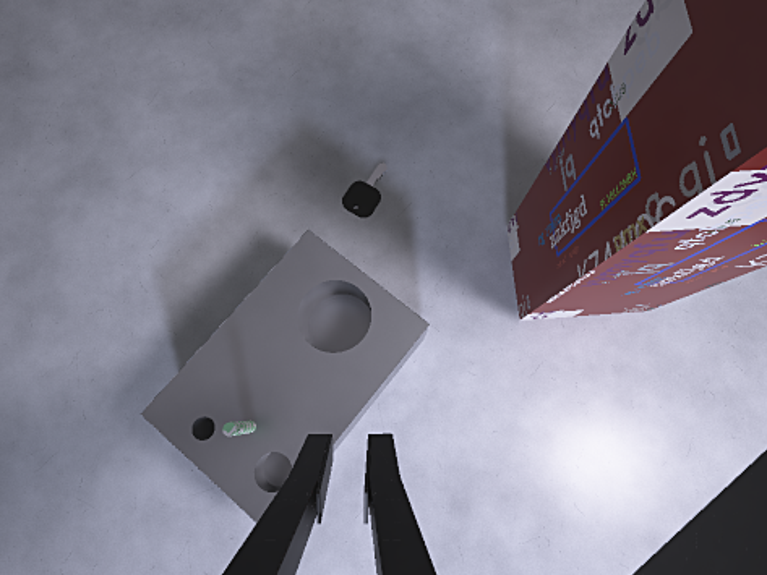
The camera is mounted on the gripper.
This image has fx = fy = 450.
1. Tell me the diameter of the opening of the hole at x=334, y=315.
44 mm
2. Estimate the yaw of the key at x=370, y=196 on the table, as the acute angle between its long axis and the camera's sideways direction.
59°
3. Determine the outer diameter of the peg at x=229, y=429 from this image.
7 mm
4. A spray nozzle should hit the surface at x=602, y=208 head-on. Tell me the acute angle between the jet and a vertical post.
90°
